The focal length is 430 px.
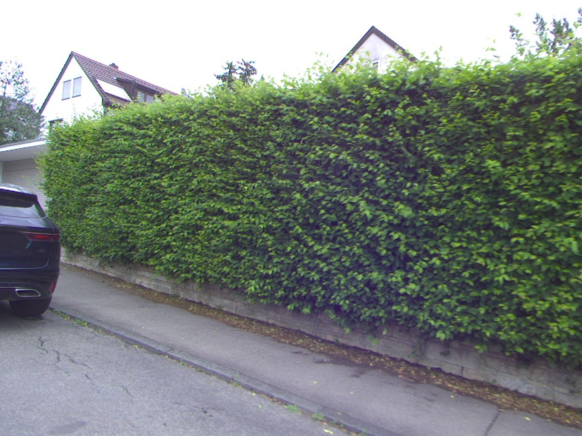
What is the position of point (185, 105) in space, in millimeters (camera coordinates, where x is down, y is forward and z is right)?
(-1644, 6807, -1580)

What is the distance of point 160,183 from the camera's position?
23.6 feet

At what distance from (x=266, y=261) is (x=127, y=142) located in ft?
12.5

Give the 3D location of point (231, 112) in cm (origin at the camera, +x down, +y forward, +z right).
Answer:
(-141, 615, -81)

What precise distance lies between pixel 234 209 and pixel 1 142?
19717 millimetres

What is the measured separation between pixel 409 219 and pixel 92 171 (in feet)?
19.7

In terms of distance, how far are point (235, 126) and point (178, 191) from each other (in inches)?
58.1

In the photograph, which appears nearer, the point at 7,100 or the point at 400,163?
the point at 400,163

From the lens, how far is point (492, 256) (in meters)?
4.09

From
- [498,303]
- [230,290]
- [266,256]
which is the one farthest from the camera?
[230,290]

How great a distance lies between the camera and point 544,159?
3855 millimetres

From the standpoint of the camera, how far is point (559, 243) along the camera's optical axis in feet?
11.9

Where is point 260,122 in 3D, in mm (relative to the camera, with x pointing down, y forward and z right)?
(-1218, 5827, -385)

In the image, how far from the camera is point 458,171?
422cm

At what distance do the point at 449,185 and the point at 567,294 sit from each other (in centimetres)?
150

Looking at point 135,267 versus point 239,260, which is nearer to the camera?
point 239,260

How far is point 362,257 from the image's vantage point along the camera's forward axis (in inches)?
191

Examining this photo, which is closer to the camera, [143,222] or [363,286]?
[363,286]

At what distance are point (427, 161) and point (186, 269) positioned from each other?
415cm

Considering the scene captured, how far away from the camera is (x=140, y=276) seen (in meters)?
8.37

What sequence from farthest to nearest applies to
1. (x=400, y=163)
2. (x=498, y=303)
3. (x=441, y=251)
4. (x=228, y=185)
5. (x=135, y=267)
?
(x=135, y=267)
(x=228, y=185)
(x=400, y=163)
(x=441, y=251)
(x=498, y=303)

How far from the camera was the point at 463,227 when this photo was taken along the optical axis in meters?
4.28

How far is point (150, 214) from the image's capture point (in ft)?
24.4
